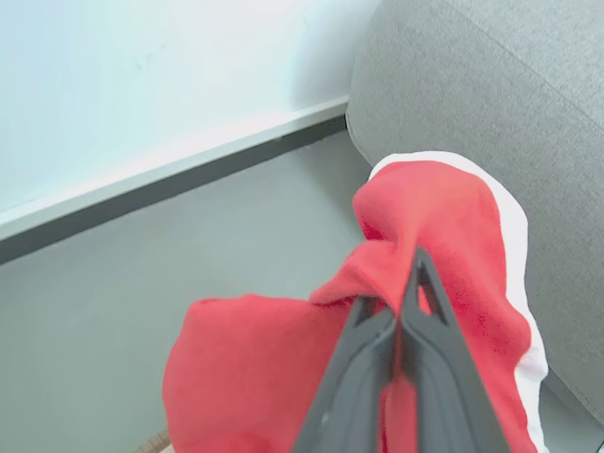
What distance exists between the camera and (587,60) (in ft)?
1.066

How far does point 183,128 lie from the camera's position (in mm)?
553

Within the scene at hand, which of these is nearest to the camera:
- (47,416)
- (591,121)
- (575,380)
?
(591,121)

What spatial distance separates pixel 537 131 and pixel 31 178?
501 mm

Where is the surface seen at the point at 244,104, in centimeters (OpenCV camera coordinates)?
(-7.1, -15.6, 57.7)

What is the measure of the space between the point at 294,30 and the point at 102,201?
308 millimetres

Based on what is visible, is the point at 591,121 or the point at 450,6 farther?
the point at 450,6

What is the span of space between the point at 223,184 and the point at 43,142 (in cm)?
21.6

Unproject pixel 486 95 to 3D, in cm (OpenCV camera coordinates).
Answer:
(16.4, -11.9, 36.2)

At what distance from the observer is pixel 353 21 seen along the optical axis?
1.888 feet

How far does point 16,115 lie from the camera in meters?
0.445

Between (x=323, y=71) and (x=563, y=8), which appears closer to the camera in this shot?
(x=563, y=8)

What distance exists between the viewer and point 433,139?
420mm

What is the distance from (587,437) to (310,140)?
564mm

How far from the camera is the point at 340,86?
0.646 meters

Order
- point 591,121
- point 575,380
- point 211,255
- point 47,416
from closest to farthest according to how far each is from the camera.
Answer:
point 591,121 → point 575,380 → point 47,416 → point 211,255

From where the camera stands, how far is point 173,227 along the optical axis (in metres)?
0.587

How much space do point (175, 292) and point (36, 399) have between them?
16.4cm

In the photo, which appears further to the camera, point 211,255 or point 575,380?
point 211,255

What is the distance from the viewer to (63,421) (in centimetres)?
44.5

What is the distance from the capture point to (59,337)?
494 mm

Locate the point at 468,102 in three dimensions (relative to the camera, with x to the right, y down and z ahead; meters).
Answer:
(0.153, -0.116, 0.376)

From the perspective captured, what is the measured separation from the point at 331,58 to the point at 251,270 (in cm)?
31.0
